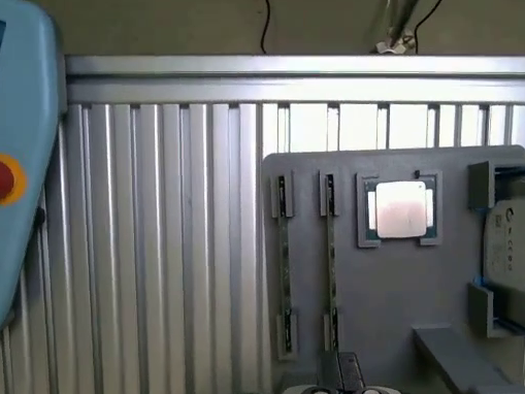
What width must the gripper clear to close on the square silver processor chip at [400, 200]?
1.5 inches

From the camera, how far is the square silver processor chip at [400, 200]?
12.0 inches

